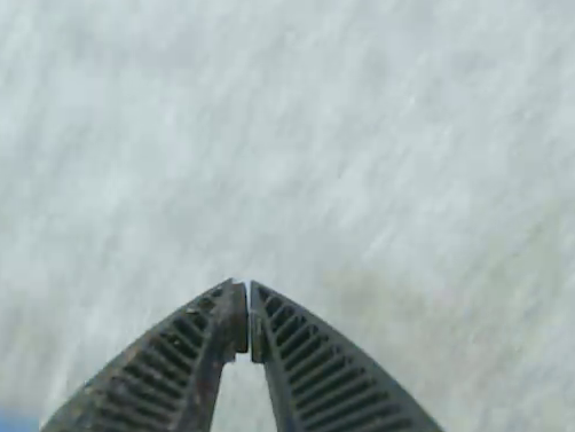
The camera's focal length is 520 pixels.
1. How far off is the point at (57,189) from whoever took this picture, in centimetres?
17.0 cm or so.
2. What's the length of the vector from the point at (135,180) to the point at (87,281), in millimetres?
Straight line: 37 mm.
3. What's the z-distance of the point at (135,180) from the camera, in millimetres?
The depth is 175 mm.
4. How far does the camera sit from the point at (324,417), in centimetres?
It's about 8.9 cm away.
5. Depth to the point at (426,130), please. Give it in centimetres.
19.7 cm, roughly.
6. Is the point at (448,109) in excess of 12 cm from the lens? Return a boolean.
True
